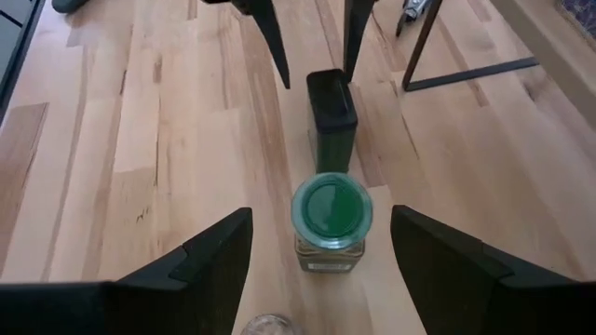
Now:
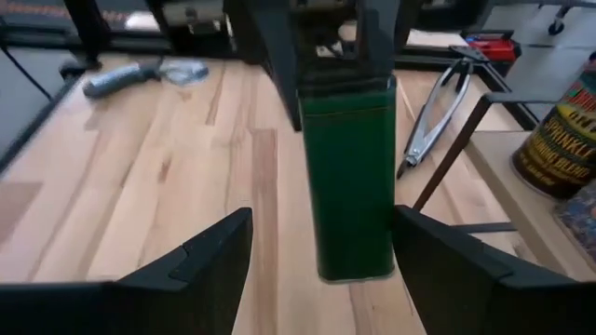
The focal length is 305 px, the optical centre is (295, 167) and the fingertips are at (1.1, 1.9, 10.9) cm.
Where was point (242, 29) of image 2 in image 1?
out of view
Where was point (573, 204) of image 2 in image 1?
out of view
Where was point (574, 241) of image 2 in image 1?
[575, 23]
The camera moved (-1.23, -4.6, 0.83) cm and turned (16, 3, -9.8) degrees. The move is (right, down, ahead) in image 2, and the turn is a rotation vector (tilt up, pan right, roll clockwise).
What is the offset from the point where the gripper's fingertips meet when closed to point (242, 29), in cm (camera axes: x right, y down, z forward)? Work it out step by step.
In image 1: out of view, so can't triangulate
Depth by eye ≈ 15.7 cm
Right of the camera = (x - centre x) × depth / focal length = (242 - 295) × 15.7 / 305 = -2.7 cm
Down from the camera = (y - centre y) × depth / focal length = (29 - 167) × 15.7 / 305 = -7.1 cm
From the fingertips = (right, down, depth) - fingertips = (-2.7, -7.1, 15.7) - (1.1, 1.9, 10.9) = (-3.8, -9.0, 4.8) cm
Would closing now pinch that exact spot? no
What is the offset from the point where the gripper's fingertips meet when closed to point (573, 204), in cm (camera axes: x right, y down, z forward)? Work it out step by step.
In image 1: out of view, so can't triangulate
Depth by eye ≈ 17.5 cm
Right of the camera ≈ 16.2 cm
Down from the camera ≈ 2.1 cm
From the fingertips = (right, down, depth) - fingertips = (16.2, 2.1, 17.5) - (1.1, 1.9, 10.9) = (15.1, 0.2, 6.6) cm
Would closing now pinch that exact spot? no
